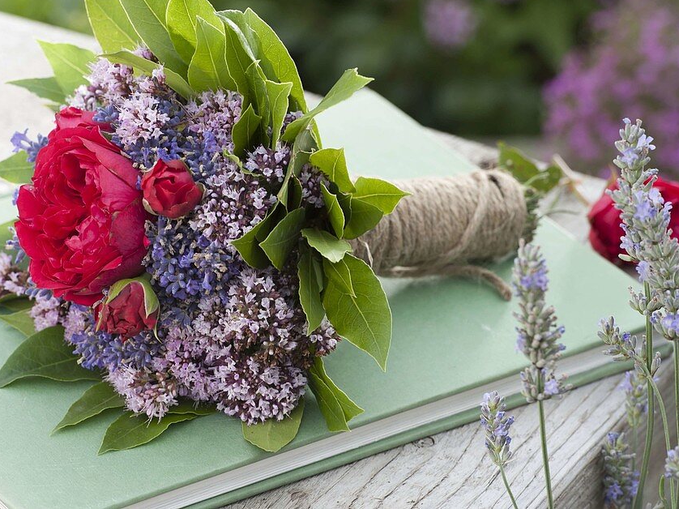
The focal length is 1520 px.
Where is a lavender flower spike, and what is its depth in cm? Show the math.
Location: (652, 239)
Endpoints: (624, 121), (677, 339)
Apparent size = √((677 − 624)² + (339 − 121)²) = 224 px
Physical size ≈ 7.6 cm
Depth = focal length × physical size ÷ apparent size = 1520 × 7.6 ÷ 224 = 51.6 cm
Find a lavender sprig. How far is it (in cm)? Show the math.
Location: (536, 328)
Endpoints: (526, 244), (545, 399)
Apparent size = √((545 − 526)² + (399 − 244)²) = 156 px
Physical size ≈ 5.2 cm
Depth = focal length × physical size ÷ apparent size = 1520 × 5.2 ÷ 156 = 50.7 cm
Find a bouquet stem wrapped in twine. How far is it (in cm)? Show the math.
Location: (449, 228)
Endpoints: (355, 253), (529, 205)
Apparent size = √((529 − 355)² + (253 − 205)²) = 180 px
Physical size ≈ 8.0 cm
Depth = focal length × physical size ÷ apparent size = 1520 × 8.0 ÷ 180 = 67.6 cm
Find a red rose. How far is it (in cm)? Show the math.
Location: (82, 213)
Endpoints: (79, 109), (83, 304)
Apparent size = √((83 − 79)² + (304 − 109)²) = 195 px
Physical size ≈ 7.2 cm
Depth = focal length × physical size ÷ apparent size = 1520 × 7.2 ÷ 195 = 56.1 cm
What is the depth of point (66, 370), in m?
0.606
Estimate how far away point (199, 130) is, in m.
0.577
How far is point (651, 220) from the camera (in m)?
0.512
